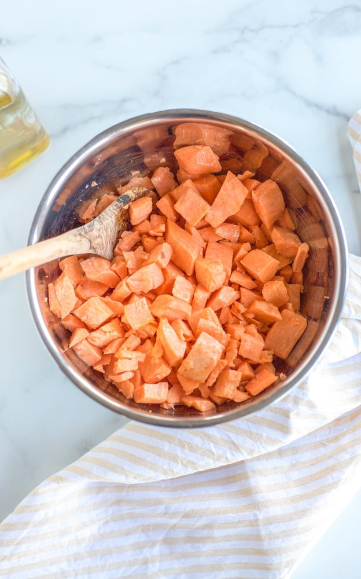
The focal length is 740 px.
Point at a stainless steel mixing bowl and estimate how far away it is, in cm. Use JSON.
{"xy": [237, 158], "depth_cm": 58.6}
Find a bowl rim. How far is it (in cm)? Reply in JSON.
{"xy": [338, 266], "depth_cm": 53.8}
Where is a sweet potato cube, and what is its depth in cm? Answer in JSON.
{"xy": [227, 200], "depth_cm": 57.2}
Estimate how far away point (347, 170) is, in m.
0.643
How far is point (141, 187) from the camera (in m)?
0.598
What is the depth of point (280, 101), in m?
0.646
